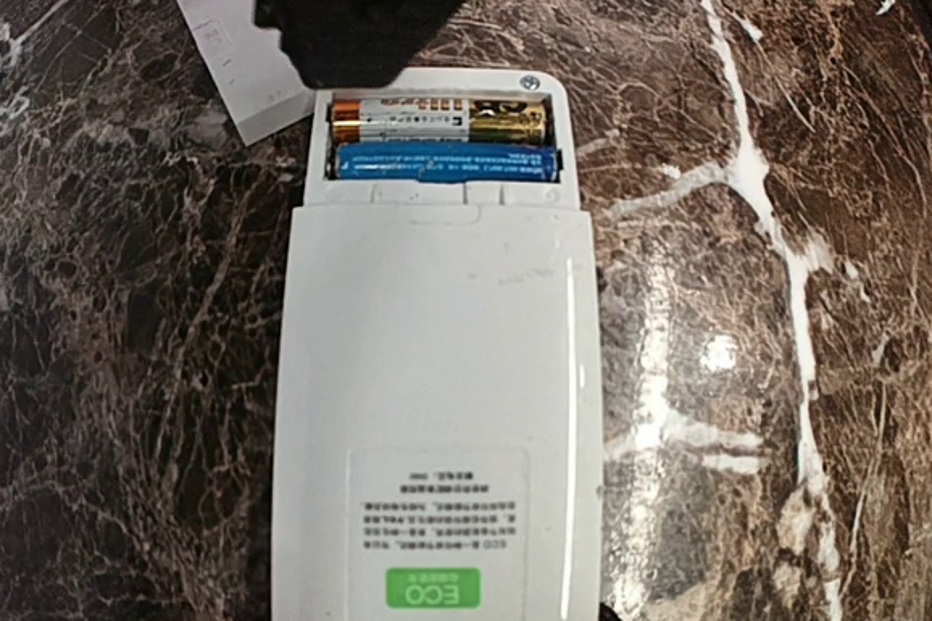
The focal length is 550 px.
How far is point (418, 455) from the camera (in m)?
0.086
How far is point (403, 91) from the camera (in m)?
0.103
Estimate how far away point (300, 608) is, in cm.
8.1
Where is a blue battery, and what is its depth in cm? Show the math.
Position in the image: (413, 160)
Edge pixels: (336, 162), (557, 162)
Apparent size = 557 - 336 = 221 px
Physical size: about 4.2 cm
Distance = focal length * physical size / apparent size = 550 * 4.2 / 221 = 10.5 cm
